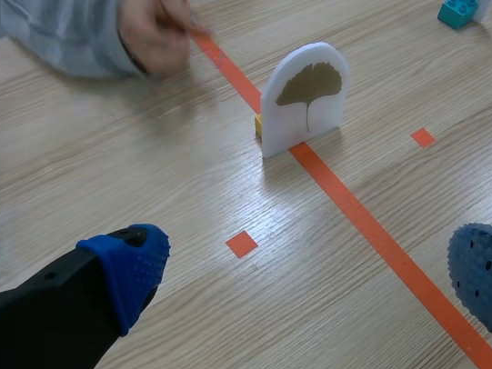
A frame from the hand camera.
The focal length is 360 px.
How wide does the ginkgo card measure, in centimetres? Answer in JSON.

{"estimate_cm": 8.3}

